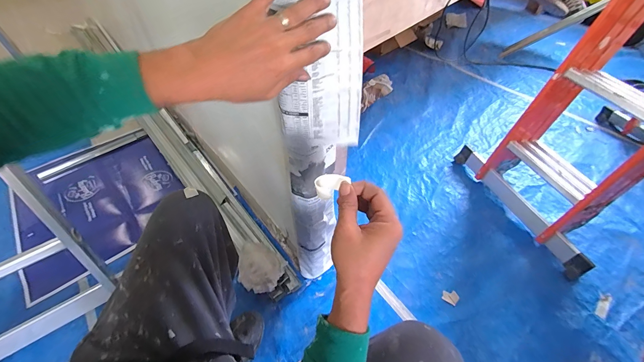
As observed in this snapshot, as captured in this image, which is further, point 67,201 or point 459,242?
point 67,201

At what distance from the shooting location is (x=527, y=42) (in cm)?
176.6

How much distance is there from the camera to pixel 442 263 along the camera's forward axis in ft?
3.229

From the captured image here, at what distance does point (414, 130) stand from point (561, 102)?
54.5 cm

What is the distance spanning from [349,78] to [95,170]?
1271mm

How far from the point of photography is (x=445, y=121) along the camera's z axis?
1.450 m

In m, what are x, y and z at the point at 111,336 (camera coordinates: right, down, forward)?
(-0.337, 0.249, 0.484)

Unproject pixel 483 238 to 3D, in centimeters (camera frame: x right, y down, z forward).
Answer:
(55.5, 19.8, 104.1)

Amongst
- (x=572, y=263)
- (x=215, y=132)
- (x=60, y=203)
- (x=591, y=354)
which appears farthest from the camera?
(x=215, y=132)

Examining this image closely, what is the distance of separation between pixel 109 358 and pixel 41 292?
2.276 ft

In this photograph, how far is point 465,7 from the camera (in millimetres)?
2192

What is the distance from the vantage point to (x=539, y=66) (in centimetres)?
174.7

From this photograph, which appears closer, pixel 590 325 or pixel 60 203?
pixel 590 325

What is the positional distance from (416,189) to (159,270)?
92.0cm

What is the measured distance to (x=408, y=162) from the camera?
1.260 meters

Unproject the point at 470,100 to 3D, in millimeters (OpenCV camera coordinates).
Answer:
(761, -412, 1545)

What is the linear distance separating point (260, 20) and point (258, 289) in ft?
2.364

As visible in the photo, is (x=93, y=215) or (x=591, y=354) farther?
(x=93, y=215)

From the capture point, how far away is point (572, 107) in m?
1.528

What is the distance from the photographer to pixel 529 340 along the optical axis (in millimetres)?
809

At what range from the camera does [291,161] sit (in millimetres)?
583

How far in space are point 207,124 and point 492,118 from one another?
140.0cm

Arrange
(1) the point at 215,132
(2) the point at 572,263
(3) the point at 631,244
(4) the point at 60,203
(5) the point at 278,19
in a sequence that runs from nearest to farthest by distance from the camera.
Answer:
(5) the point at 278,19 < (2) the point at 572,263 < (3) the point at 631,244 < (4) the point at 60,203 < (1) the point at 215,132
